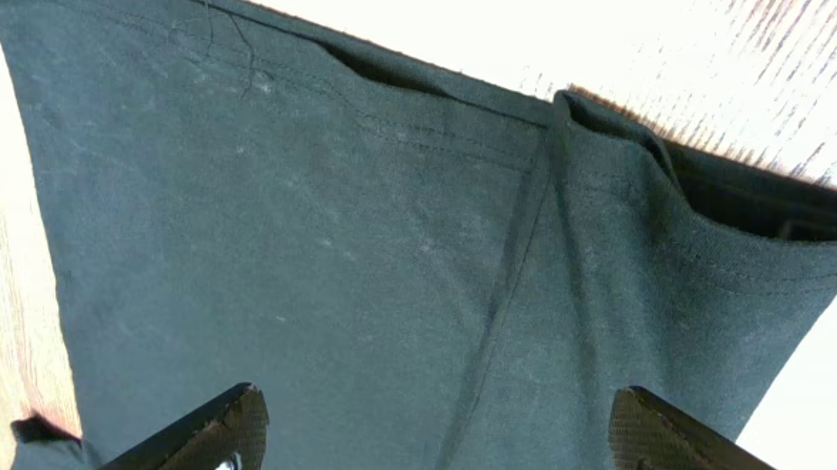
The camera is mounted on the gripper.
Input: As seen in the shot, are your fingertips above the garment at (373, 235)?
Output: no
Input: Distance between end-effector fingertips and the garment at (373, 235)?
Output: 112 millimetres
